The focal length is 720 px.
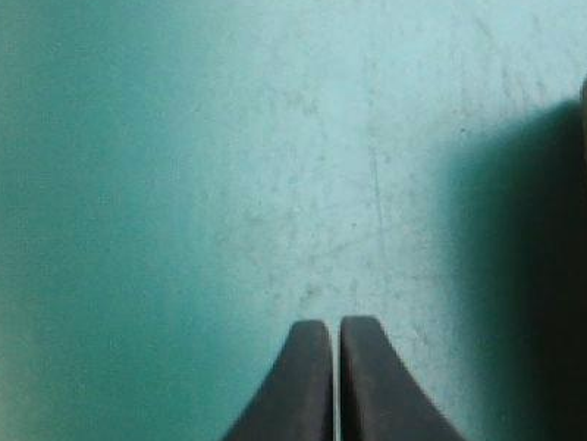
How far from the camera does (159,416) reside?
0.944 ft

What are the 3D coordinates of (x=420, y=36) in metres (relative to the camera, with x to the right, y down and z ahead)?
(0.058, -0.084, 0.326)

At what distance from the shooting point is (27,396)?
11.14 inches

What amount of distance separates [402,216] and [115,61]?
5.45 inches

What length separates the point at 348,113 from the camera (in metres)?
0.316

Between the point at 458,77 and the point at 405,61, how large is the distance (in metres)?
0.026

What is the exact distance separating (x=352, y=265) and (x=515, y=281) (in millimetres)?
73

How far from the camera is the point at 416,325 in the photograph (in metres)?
0.305

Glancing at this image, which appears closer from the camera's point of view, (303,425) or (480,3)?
(303,425)

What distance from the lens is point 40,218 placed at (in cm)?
29.3

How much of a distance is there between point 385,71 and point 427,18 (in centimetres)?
3.4

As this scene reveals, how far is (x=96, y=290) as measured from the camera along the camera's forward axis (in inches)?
11.48

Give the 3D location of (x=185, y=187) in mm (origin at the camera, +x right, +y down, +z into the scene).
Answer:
(-44, -14, 302)

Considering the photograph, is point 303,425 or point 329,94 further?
point 329,94

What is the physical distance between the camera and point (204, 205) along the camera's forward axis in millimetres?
302

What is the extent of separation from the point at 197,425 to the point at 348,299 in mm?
77

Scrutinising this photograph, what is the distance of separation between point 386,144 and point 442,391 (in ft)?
0.350

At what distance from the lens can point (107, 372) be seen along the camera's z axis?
288 millimetres

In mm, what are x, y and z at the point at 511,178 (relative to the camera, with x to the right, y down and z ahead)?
(98, -19, 321)

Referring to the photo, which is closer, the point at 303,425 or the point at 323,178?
the point at 303,425

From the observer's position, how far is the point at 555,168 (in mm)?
324
